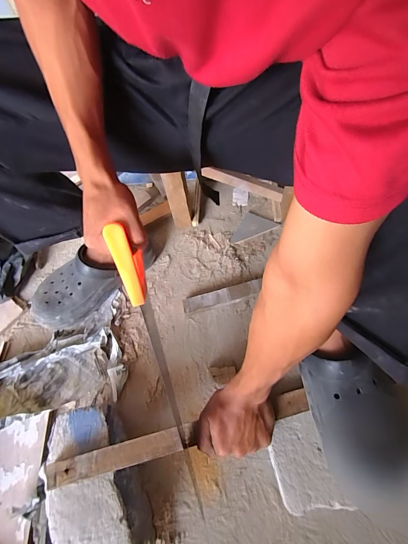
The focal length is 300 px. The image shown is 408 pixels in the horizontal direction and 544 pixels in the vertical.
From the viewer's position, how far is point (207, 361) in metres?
0.579

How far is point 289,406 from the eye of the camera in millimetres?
456

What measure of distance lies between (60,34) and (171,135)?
0.163 metres

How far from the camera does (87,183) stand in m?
0.352

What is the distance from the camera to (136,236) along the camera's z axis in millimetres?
340

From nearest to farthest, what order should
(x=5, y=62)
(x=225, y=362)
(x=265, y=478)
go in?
(x=5, y=62) < (x=265, y=478) < (x=225, y=362)

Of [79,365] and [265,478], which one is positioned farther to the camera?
[79,365]

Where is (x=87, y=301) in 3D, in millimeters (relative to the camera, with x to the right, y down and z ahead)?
(-232, 56, 606)

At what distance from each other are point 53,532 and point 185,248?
512 mm

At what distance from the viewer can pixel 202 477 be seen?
503 mm

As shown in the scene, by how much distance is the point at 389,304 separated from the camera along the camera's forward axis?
0.902ft

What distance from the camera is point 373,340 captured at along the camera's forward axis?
31.5 centimetres

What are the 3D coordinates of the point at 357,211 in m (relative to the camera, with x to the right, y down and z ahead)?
(0.095, -0.038, 0.179)

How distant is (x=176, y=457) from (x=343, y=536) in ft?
0.882

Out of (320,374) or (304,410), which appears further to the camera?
(304,410)

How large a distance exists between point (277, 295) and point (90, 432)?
1.289 feet

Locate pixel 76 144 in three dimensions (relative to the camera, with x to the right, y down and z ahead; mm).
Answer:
(-149, -151, 344)

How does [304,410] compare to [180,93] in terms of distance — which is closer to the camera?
[180,93]

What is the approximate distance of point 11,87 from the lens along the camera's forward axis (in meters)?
0.367

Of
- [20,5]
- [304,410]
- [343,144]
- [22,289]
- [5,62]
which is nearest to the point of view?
[343,144]

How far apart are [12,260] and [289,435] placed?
0.658 m

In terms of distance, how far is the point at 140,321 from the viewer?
628 mm

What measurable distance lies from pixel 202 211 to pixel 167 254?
0.469 feet
